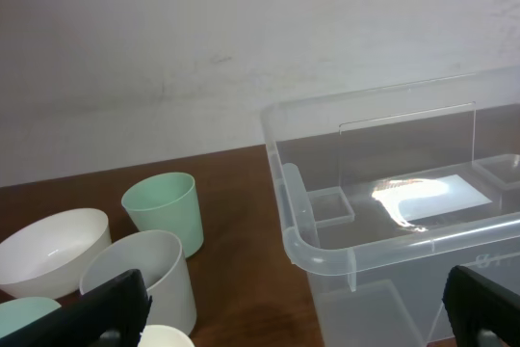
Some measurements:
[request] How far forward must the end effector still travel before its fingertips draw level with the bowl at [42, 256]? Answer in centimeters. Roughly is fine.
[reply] That'd be 22 cm.
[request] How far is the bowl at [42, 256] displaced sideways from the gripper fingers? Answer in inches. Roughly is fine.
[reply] That's 12 in to the left.
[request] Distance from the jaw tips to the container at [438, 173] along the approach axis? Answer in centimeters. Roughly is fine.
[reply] 34 cm forward.
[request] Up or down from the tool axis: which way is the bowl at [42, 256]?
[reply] In the gripper's frame, the vertical direction toward the bowl at [42, 256] is down.
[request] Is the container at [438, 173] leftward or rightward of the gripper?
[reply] I'm going with right.
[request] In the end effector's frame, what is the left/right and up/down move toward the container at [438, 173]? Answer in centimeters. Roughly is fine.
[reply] Go 20 cm to the right and 13 cm down.
